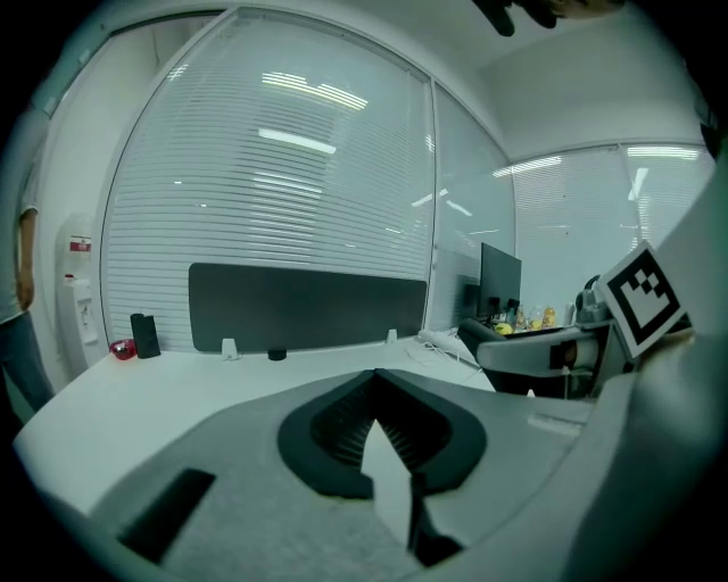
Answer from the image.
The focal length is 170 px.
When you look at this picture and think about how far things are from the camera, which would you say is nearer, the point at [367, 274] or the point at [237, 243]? the point at [237, 243]
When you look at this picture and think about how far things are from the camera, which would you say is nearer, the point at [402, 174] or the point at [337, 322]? the point at [337, 322]
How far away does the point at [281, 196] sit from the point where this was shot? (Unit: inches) 17.0 inches
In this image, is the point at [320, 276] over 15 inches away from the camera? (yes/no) yes
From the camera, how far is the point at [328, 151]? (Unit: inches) 18.7 inches
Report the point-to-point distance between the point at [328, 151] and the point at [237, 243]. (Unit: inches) 16.1 inches
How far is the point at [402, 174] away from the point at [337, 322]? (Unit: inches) 24.7 inches
